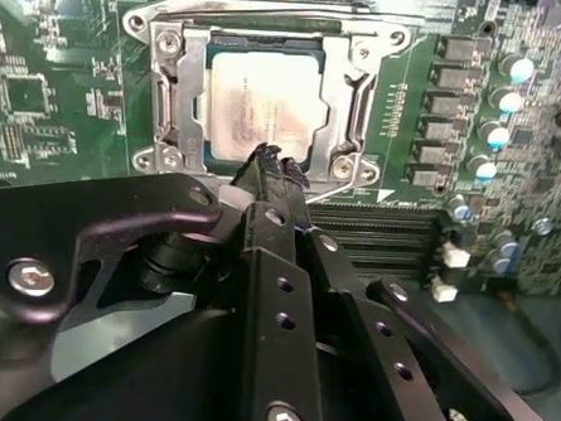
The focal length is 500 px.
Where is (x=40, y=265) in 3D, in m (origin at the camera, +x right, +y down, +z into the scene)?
(-0.035, 0.008, 0.069)

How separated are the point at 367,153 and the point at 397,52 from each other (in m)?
0.041

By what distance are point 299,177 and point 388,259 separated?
0.315 ft

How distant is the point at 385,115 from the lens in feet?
0.655

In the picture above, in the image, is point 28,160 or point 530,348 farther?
point 530,348

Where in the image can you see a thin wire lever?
[251, 11]

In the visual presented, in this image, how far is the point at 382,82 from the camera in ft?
0.633

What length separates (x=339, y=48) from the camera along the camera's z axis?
0.585 ft

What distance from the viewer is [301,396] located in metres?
0.069

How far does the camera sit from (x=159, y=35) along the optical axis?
17.3cm

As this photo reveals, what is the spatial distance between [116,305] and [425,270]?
0.548 feet

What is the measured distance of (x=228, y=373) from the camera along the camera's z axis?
2.85 inches

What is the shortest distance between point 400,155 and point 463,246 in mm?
46

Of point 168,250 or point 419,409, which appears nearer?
point 419,409

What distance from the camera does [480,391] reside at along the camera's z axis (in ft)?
0.319

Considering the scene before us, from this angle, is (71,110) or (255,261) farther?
(71,110)

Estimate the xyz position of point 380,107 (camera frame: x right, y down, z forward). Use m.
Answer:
(0.038, -0.040, 0.198)

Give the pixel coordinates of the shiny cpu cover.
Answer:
(356, 98)

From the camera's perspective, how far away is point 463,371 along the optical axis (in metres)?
0.101
